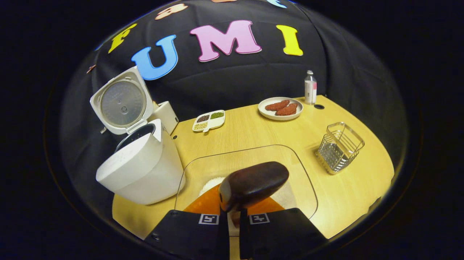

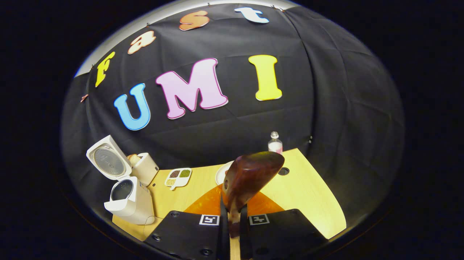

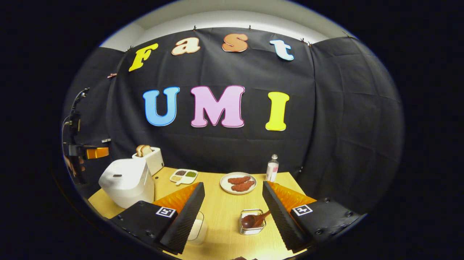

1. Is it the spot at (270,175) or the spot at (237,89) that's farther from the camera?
the spot at (237,89)
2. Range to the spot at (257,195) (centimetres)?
around 48.3cm
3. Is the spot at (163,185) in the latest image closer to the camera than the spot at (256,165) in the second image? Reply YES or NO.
NO
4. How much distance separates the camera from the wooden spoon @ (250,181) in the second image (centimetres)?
around 6.6cm
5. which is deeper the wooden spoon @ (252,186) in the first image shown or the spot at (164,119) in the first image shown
the spot at (164,119) in the first image shown
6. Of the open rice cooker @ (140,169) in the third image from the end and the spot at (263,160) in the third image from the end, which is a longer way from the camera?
the spot at (263,160) in the third image from the end
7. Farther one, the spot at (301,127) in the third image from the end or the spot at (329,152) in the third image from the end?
the spot at (301,127) in the third image from the end
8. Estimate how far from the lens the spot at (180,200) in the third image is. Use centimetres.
around 8.9cm
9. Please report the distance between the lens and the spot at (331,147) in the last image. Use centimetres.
around 60.0cm
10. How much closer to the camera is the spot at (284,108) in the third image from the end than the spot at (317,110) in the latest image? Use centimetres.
28.1cm
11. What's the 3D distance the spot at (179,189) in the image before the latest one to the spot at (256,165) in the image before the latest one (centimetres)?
around 57.5cm
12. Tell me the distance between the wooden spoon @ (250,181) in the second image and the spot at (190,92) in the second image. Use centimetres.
around 61.2cm
